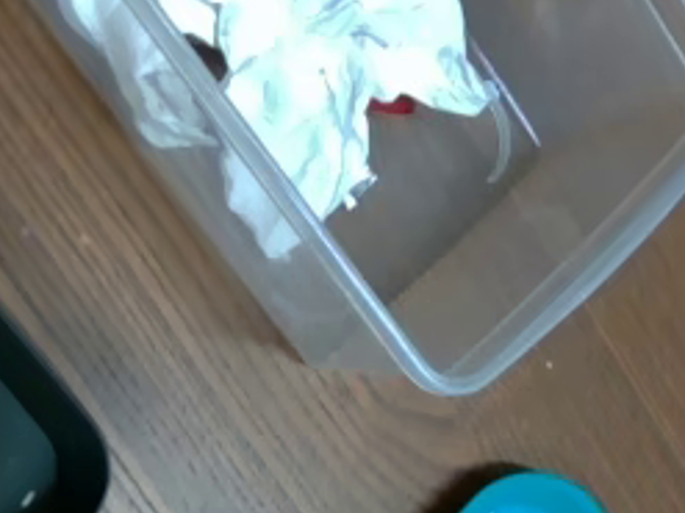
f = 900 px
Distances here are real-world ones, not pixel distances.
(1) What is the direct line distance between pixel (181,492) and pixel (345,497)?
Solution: ~70 millimetres
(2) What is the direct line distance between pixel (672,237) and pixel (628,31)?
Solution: ~137 millimetres
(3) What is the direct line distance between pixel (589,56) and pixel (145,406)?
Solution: ~231 millimetres
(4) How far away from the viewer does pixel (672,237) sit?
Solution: ~473 millimetres
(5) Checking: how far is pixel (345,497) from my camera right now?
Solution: ~366 millimetres
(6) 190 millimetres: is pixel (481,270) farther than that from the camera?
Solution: Yes
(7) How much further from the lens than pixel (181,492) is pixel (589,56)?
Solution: ~59 millimetres
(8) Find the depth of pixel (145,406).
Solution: ~333 millimetres
